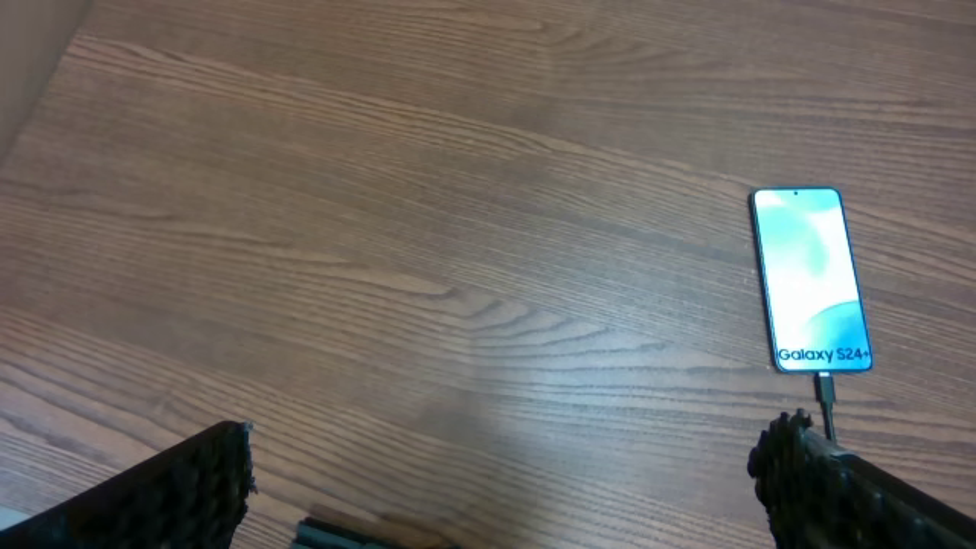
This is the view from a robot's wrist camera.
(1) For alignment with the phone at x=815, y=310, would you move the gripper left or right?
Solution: Right.
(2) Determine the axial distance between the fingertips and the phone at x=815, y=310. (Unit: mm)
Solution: 279 mm.
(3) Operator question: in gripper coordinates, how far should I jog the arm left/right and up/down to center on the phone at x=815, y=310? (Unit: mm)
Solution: Right: 266 mm, down: 131 mm.
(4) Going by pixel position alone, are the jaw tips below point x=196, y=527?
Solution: No.
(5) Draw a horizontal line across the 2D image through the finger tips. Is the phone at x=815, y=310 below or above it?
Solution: Above.
